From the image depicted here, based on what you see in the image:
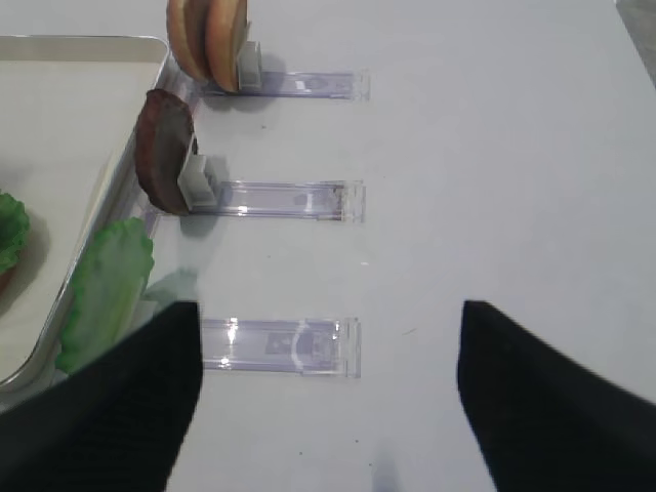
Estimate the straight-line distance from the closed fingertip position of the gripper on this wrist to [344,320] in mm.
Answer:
200

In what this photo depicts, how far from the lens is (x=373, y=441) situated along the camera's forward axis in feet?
0.913

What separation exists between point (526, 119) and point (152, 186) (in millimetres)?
318

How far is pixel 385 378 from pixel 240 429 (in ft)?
0.288

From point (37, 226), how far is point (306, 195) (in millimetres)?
191

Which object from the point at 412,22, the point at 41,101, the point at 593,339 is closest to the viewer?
the point at 593,339

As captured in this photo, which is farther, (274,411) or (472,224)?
(472,224)

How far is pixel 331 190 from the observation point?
1.269ft

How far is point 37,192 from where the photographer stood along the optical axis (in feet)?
1.223

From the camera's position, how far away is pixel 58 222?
356 mm

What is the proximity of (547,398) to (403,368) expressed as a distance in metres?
0.228

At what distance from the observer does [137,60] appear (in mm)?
469

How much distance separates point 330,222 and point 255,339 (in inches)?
4.09

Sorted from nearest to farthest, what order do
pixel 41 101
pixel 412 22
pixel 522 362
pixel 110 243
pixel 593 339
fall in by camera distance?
1. pixel 522 362
2. pixel 110 243
3. pixel 593 339
4. pixel 41 101
5. pixel 412 22

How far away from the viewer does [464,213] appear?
1.230 feet

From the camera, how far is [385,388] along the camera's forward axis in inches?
11.58

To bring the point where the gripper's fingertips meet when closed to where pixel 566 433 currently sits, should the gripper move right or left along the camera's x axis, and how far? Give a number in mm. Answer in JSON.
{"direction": "right", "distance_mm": 35}

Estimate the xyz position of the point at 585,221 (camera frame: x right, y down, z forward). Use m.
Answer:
(0.189, -0.006, 0.373)

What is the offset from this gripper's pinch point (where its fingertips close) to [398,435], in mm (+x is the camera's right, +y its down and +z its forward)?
(38, 89, 158)

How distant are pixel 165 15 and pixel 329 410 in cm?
42.6

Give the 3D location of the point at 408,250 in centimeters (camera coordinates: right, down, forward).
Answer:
(5.5, 1.4, 35.3)

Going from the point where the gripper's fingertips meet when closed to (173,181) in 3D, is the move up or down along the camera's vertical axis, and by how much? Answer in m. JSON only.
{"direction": "up", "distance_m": 0.057}

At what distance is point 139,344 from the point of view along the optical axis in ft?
0.306

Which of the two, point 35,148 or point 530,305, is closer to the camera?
point 530,305

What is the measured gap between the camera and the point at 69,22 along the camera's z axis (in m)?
0.511

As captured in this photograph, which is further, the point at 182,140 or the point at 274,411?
the point at 182,140

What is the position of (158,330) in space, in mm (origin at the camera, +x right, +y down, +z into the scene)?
(-34, 20, 99)
